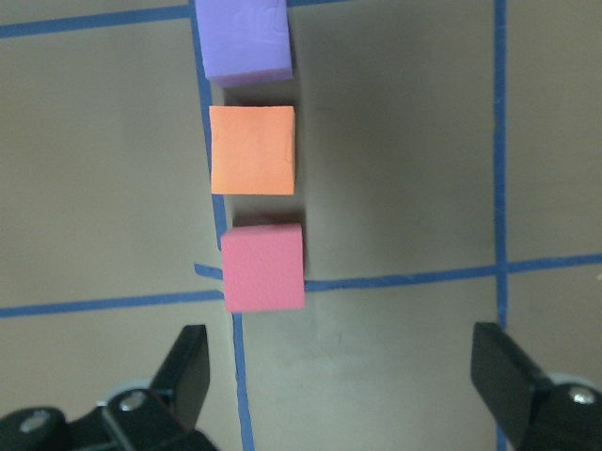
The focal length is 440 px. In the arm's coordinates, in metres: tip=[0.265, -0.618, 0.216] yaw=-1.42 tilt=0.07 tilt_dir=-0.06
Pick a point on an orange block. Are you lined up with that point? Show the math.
Orange block: pixel (251, 136)
Where the gripper would land: (324, 232)
Gap right in the picture ≈ -0.052 m
Gap up in the picture ≈ 0.079 m
Picture right, in the arm's axes = (cos(yaw), sin(yaw)) = (cos(-1.42), sin(-1.42)) = (0.150, -0.989)
Picture up, in the arm's axes = (-sin(yaw), cos(yaw)) = (0.989, 0.150)
Move = gap right × picture right + gap up × picture up = -0.052 × (0.150, -0.989) + 0.079 × (0.989, 0.150) = (0.070, 0.063) m
Goal = tip + move = (0.265, -0.618) + (0.070, 0.063) = (0.335, -0.555) m
Length of the move = √(0.070² + 0.063²) = 0.094 m
Lined up (within 0.02 m)? 0.094 ≥ 0.02, so no
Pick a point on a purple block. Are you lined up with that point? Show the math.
Purple block: pixel (245, 39)
Where the gripper would land: (324, 232)
Gap right in the picture ≈ -0.052 m
Gap up in the picture ≈ 0.141 m
Picture right, in the arm's axes = (cos(yaw), sin(yaw)) = (cos(-1.42), sin(-1.42)) = (0.150, -0.989)
Picture up, in the arm's axes = (-sin(yaw), cos(yaw)) = (0.989, 0.150)
Move = gap right × picture right + gap up × picture up = -0.052 × (0.150, -0.989) + 0.141 × (0.989, 0.150) = (0.132, 0.073) m
Goal = tip + move = (0.265, -0.618) + (0.132, 0.073) = (0.397, -0.545) m
Length of the move = √(0.132² + 0.073²) = 0.151 m
Lined up (within 0.02 m)? 0.151 ≥ 0.02, so no
